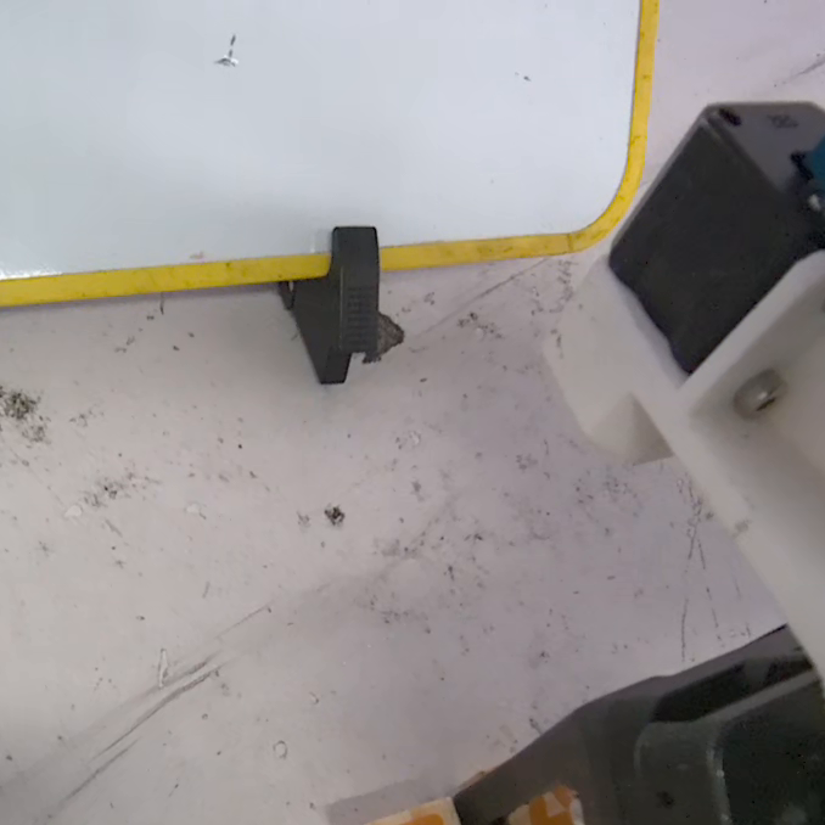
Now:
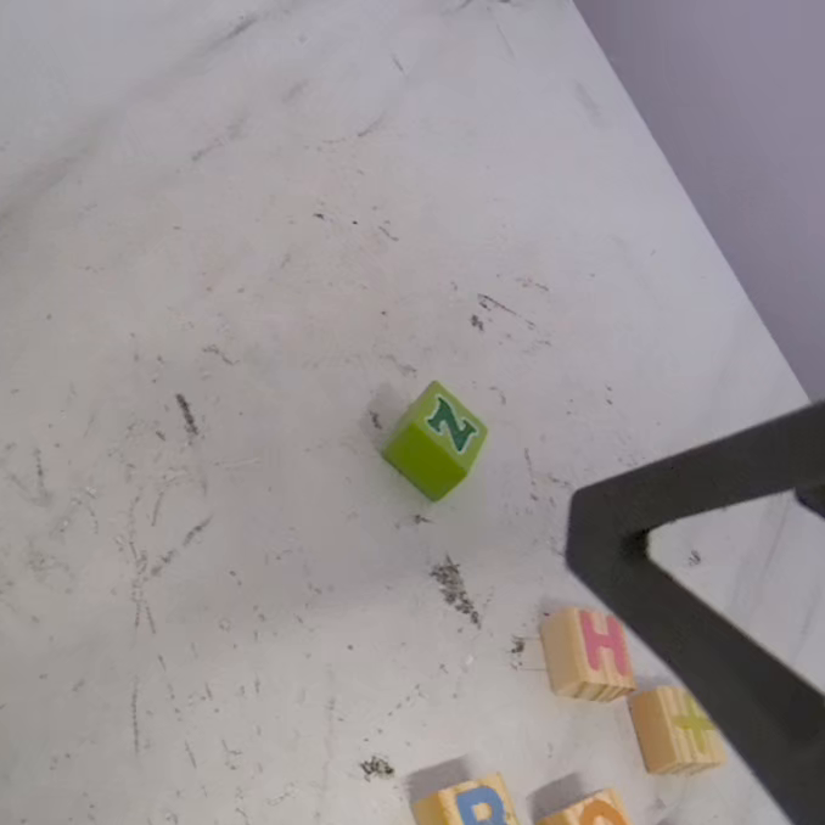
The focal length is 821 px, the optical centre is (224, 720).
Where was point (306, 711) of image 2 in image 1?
out of view
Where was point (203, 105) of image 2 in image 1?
hidden
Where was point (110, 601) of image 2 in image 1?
[668, 531]
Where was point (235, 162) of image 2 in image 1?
hidden
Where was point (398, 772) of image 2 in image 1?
out of view
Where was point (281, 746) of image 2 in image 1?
hidden
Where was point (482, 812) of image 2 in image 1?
out of view
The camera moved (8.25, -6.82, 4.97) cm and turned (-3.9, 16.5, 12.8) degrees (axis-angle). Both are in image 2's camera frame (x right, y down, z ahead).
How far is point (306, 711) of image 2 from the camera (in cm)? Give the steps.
Same point in image 1: out of view, so can't triangulate
Depth ≈ 26.8 cm
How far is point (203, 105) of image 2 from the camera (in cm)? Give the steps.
Same point in image 1: hidden, so can't triangulate
Depth ≈ 34.8 cm
